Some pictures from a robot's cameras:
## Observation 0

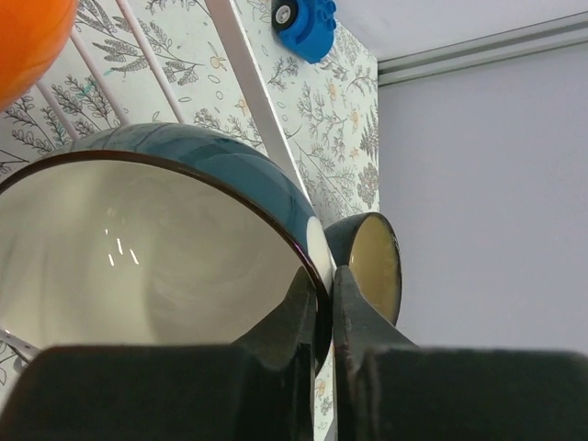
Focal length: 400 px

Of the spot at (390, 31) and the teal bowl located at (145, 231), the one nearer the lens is the teal bowl located at (145, 231).
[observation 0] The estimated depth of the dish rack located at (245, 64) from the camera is 14 centimeters.
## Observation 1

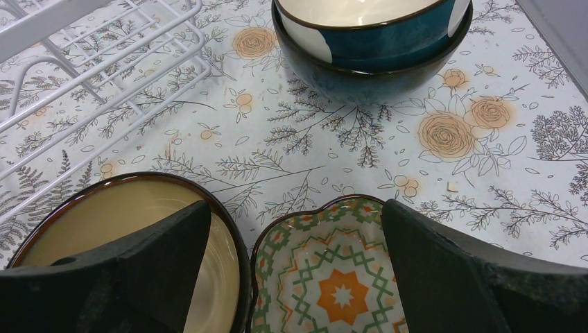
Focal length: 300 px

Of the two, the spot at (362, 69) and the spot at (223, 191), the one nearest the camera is the spot at (362, 69).
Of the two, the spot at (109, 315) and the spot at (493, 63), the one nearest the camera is the spot at (109, 315).
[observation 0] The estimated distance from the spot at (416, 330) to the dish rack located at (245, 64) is 49 centimeters.
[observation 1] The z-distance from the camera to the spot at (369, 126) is 23 centimeters.
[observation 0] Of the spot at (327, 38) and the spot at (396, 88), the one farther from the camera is the spot at (396, 88).
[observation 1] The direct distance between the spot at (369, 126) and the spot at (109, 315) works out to 20 centimeters.
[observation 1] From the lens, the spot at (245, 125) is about 23 centimeters away.
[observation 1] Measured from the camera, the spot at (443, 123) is 22 centimeters away.
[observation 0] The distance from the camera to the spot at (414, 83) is 56 centimeters.
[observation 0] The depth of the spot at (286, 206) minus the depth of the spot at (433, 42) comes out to -40 centimeters.
